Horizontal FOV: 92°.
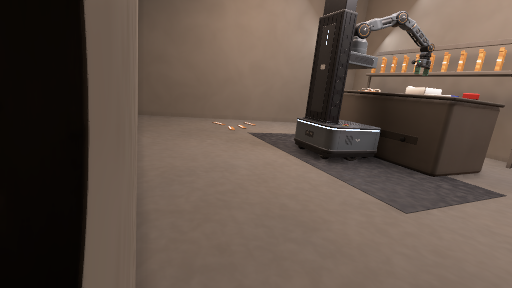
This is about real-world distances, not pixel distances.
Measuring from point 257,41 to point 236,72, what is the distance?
50.1cm

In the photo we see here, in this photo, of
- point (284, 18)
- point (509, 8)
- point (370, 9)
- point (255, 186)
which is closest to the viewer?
point (255, 186)

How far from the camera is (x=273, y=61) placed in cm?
347.8

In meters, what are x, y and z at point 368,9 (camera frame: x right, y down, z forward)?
(1.757, -2.101, 3.900)

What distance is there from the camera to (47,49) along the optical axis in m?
0.313

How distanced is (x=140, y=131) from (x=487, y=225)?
2184 millimetres

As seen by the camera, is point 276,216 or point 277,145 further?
point 277,145

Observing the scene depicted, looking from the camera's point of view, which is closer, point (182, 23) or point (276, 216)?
point (276, 216)

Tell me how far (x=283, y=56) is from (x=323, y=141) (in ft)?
7.182

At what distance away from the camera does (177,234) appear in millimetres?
722

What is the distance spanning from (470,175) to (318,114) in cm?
115.7

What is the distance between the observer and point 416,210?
1061 millimetres

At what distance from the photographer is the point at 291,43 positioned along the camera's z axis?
3.527m

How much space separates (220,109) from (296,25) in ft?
5.235

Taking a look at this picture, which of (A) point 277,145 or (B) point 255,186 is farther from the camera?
(A) point 277,145

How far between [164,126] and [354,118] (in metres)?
1.738

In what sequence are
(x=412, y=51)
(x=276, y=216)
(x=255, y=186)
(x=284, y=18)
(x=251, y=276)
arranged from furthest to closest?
1. (x=284, y=18)
2. (x=412, y=51)
3. (x=255, y=186)
4. (x=276, y=216)
5. (x=251, y=276)

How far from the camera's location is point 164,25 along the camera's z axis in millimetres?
2823

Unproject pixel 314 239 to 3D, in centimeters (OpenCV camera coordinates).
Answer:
(18.1, 29.5, 77.2)

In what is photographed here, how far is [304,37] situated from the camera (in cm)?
358.9

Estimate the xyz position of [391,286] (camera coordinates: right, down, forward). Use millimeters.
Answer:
(330, 347, 608)

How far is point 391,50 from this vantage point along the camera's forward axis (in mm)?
3542

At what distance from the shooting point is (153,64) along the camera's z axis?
286.9 cm
